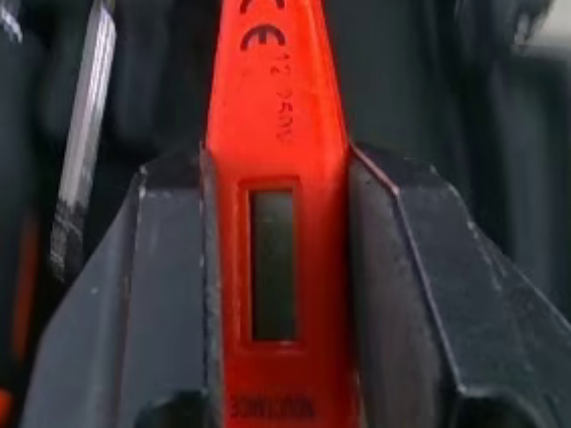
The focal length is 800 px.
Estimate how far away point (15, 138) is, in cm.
16.0
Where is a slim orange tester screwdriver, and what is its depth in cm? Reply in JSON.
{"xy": [273, 148], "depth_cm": 8.8}
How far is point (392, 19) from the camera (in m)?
0.186
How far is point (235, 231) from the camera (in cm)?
8.6
